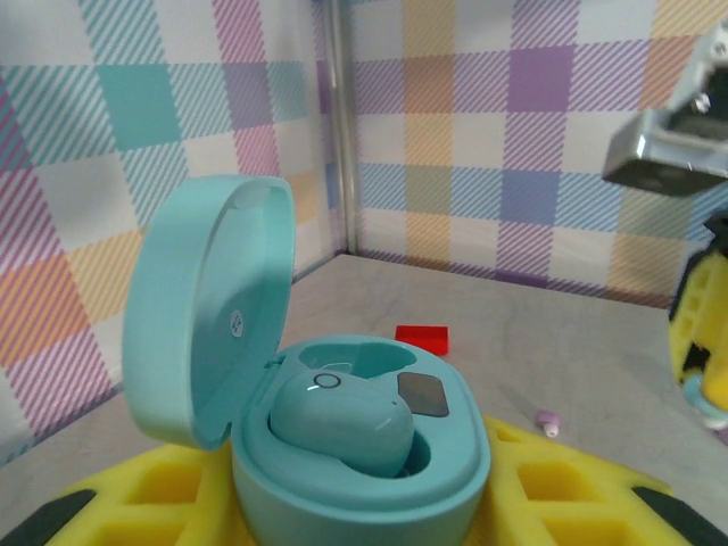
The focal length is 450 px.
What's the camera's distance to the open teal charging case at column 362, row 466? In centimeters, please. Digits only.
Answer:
5.9
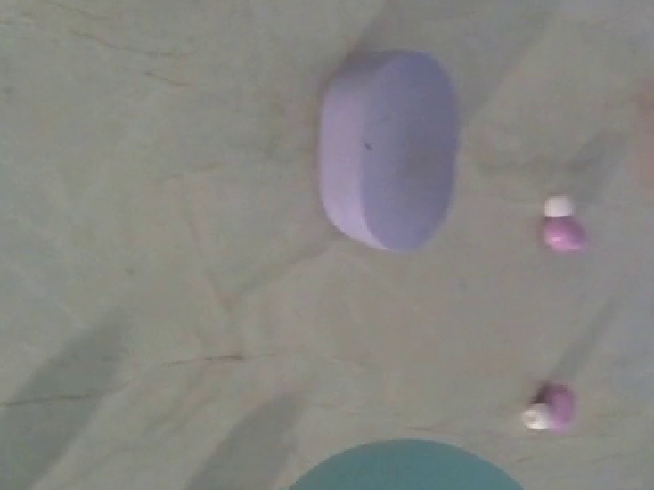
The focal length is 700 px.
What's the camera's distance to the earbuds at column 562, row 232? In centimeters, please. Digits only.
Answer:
28.9
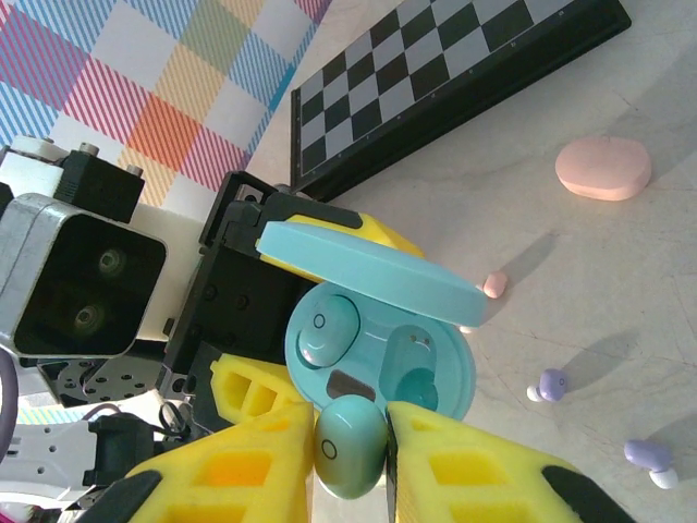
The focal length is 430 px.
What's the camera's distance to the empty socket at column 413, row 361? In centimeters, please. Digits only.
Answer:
11.4
